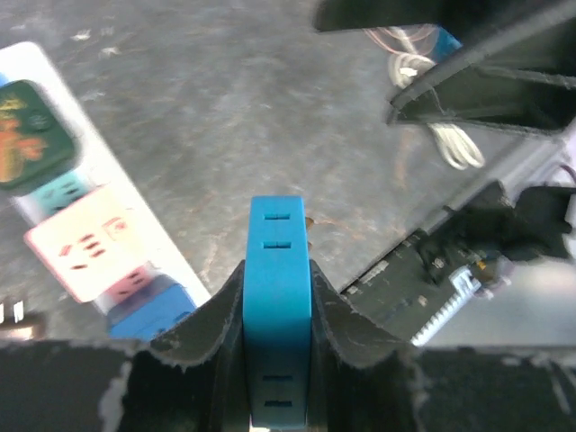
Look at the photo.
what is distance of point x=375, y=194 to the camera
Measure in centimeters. 49.0
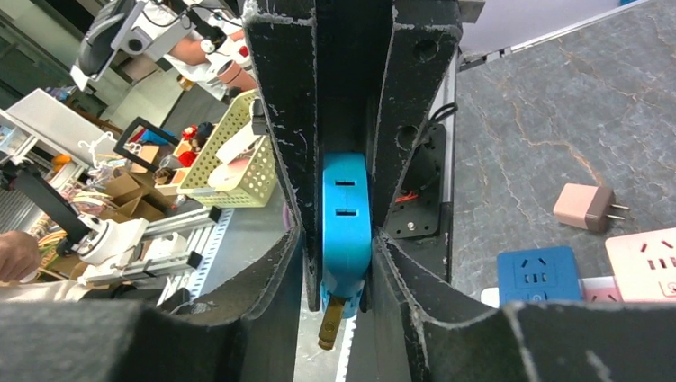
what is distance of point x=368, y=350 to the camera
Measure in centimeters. 45.3
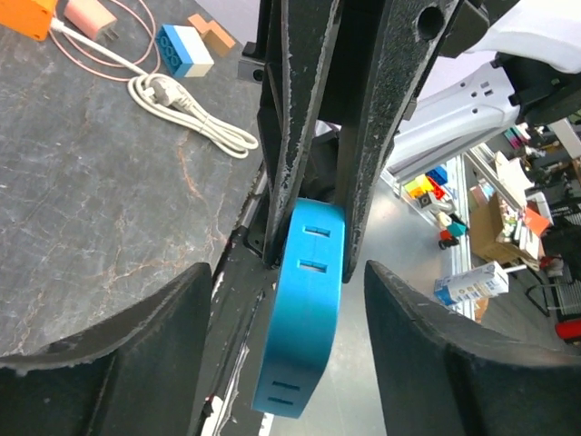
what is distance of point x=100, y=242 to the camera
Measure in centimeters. 40.0
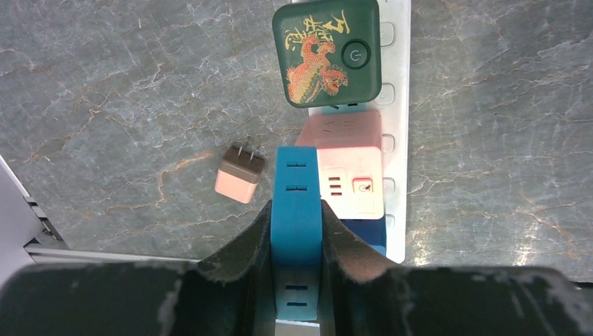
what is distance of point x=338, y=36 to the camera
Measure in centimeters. 15.7
